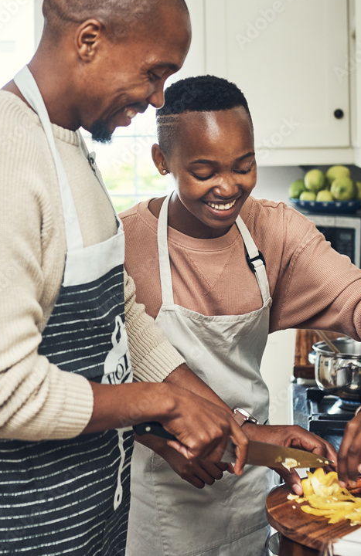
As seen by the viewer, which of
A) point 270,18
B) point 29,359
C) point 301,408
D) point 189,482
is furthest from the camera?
point 270,18

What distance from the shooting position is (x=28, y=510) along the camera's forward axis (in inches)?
36.1

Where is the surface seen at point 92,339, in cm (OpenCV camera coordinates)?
(-12, 8, 97)

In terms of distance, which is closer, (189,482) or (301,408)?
(189,482)

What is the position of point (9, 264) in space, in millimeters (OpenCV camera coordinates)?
(-189, -15, 789)

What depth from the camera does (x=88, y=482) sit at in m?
0.97

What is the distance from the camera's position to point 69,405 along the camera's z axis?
0.83 m

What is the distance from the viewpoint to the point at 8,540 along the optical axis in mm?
908

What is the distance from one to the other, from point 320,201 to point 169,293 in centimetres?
155

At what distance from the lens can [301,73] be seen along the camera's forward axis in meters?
2.68

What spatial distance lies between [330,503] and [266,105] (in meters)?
1.95

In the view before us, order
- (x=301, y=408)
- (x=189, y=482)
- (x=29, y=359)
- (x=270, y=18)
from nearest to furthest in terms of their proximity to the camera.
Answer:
(x=29, y=359), (x=189, y=482), (x=301, y=408), (x=270, y=18)

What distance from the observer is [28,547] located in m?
0.92

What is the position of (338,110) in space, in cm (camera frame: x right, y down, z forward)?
(59, -63, 268)

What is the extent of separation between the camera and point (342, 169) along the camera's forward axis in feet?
9.19

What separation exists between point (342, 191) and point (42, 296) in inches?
80.2

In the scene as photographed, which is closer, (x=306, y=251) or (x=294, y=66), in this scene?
(x=306, y=251)

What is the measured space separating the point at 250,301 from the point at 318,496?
1.39 ft

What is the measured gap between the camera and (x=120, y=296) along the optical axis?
1.07 metres

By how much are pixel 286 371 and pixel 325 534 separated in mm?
1995

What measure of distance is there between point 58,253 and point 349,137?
203cm

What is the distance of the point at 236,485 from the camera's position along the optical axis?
133cm
